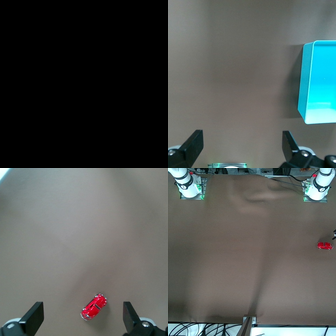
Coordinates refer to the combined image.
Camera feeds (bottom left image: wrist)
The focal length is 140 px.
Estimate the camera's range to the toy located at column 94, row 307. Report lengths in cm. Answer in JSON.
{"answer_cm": 49.1}
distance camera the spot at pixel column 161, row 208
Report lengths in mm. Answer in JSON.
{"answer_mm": 506}
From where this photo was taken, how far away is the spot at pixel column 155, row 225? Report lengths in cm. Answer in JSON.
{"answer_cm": 51.0}
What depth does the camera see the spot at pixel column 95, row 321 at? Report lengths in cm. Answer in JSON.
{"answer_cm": 52.9}
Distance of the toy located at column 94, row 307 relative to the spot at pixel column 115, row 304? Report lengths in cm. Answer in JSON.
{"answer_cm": 9.6}
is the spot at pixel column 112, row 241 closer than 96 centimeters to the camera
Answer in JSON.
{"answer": true}
